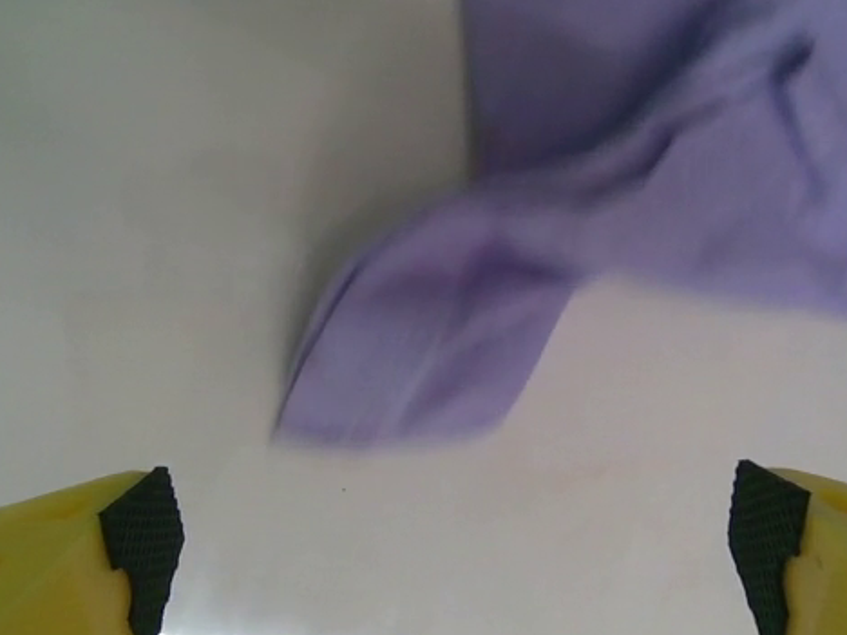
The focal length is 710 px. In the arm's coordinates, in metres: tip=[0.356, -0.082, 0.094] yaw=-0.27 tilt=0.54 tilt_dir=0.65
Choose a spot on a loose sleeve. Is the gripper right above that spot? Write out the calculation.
Loose sleeve: at (422, 333)
Spot straight below the gripper: (340, 386)
Offset right in the image ≈ 0.019 m
Offset up in the image ≈ 0.011 m
Image right, in the arm's axes = (cos(yaw), sin(yaw)) = (cos(-0.27), sin(-0.27)) = (0.964, -0.267)
Image up, in the arm's axes = (-sin(yaw), cos(yaw)) = (0.267, 0.964)
Move = offset right × image right + offset up × image up = 0.019 × (0.964, -0.267) + 0.011 × (0.267, 0.964) = (0.021, 0.006) m
Target = tip + move = (0.356, -0.082) + (0.021, 0.006) = (0.377, -0.076) m
Distance to move = √(0.021² + 0.006²) = 0.022 m
Lined up (within 0.02 m)? 0.022 ≥ 0.02, so no
